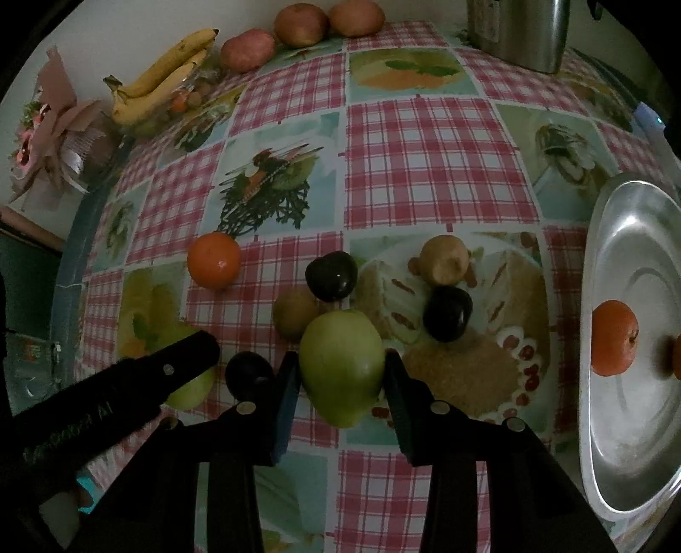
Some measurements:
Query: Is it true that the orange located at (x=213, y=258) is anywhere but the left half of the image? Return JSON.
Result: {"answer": "no"}
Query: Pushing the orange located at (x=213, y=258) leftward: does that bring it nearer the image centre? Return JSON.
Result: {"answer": "no"}
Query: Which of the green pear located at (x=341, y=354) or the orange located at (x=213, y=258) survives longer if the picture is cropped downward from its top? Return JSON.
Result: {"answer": "the green pear"}
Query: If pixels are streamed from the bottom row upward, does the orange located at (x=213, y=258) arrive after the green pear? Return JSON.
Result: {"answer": "yes"}
